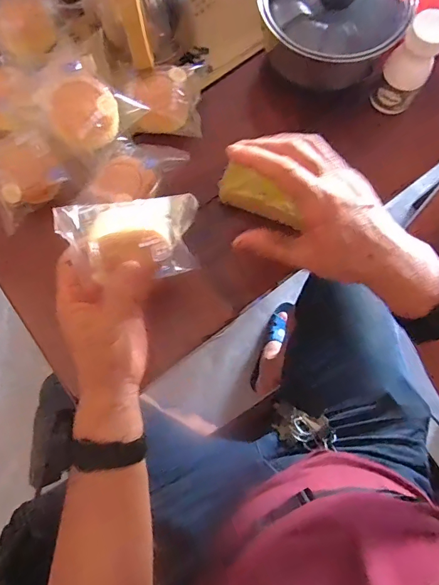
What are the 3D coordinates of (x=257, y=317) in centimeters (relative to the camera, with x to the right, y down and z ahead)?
(10.3, 6.7, 107.7)

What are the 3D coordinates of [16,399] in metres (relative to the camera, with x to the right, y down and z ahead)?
(-0.587, 0.307, 1.152)

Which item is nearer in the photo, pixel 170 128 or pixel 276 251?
pixel 276 251

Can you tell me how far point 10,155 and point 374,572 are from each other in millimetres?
512

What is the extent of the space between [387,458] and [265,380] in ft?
1.371

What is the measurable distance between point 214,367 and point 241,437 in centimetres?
44.2

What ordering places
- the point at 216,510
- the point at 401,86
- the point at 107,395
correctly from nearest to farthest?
the point at 107,395, the point at 401,86, the point at 216,510

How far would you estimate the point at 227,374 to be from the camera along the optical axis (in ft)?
3.507

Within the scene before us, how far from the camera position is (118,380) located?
36.4 cm

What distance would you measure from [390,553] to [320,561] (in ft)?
0.189

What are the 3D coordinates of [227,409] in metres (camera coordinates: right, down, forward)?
(0.022, 0.302, 1.037)

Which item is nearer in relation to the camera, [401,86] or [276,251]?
[276,251]

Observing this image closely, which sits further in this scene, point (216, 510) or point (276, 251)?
point (216, 510)

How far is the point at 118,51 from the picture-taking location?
0.472 metres

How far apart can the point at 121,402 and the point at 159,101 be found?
0.336 metres

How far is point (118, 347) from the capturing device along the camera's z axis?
1.173ft

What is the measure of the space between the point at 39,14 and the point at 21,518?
2.933 feet

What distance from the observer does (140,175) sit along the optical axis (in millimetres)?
435

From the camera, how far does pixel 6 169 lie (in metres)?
0.423

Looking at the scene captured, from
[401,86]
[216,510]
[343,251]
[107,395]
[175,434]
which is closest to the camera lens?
[343,251]

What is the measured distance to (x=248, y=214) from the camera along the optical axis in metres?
0.469

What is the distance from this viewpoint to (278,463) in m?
0.536

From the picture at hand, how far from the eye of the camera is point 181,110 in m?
0.452
